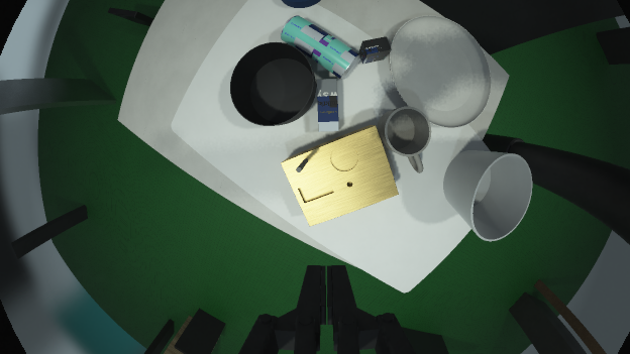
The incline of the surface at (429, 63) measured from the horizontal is 0 degrees.
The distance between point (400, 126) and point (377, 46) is 14 centimeters.
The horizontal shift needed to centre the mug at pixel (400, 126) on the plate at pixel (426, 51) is 15 centimeters.
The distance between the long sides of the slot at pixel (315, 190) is 3 centimeters.
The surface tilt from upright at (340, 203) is 90 degrees.
